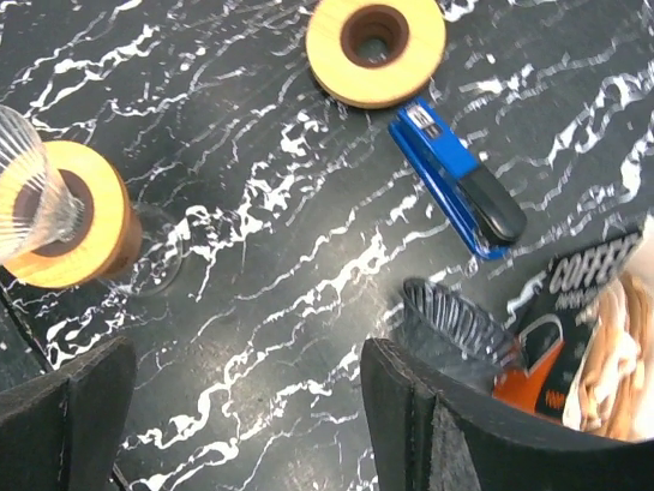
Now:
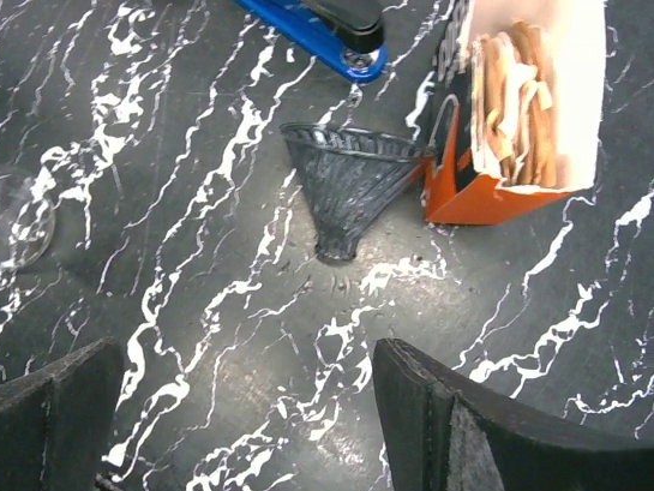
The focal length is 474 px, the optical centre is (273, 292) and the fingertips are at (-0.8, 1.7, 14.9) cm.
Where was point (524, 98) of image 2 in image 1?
[621, 369]
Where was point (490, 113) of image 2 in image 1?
[589, 372]
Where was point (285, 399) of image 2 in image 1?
out of view
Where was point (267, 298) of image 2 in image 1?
[332, 405]
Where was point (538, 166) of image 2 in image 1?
[612, 430]
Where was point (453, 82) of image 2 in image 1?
[563, 311]
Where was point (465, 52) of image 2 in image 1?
[590, 311]
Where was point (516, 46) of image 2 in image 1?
[628, 309]
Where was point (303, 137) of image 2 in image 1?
[416, 304]
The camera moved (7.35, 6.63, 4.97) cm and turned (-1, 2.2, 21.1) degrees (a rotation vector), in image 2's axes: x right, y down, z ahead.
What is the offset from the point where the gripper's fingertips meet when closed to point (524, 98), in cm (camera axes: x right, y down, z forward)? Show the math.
Match in image 1: (621, 369)
Lens distortion: small
With the camera's turn undone = (621, 369) rotated by (1, -2.2, -21.1) degrees = (597, 235)
Disparity in y = 235 - 98 = 137 px
Pixels from centre = 235 - 292 = -57 px
Depth = (focal length × move down - pixels from centre × move ahead) / disparity = (474 × 6.63 - (-57) × 4.97) / 137 = (3142.62 - (-283.29)) / 137 = 3425.91 / 137 = 25.0 cm
Right of the camera ≈ 13.5 cm
Down from the camera ≈ -10.4 cm
From the fingertips = (right, down, depth) - fingertips = (13.5, -10.4, 25.0) - (-0.8, 1.7, 14.9) = (14.3, -12.1, 10.1) cm
Is that point where the fingertips would close? no
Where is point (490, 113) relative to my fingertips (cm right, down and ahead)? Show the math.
Match in image 1: (589, 372)
Lens distortion: small
With the camera's turn undone = (589, 372) rotated by (1, -2.2, -21.1) degrees = (569, 249)
Disparity in y = 249 - 113 = 136 px
Pixels from centre = 249 - 292 = -43 px
Depth = (focal length × move down - pixels from centre × move ahead) / disparity = (474 × 6.63 - (-43) × 4.97) / 136 = (3142.62 - (-213.71)) / 136 = 3356.33 / 136 = 24.7 cm
Right of the camera ≈ 11.4 cm
Down from the camera ≈ -9.4 cm
From the fingertips = (right, down, depth) - fingertips = (11.4, -9.4, 24.7) - (-0.8, 1.7, 14.9) = (12.2, -11.1, 9.8) cm
Is that point where the fingertips would close? no
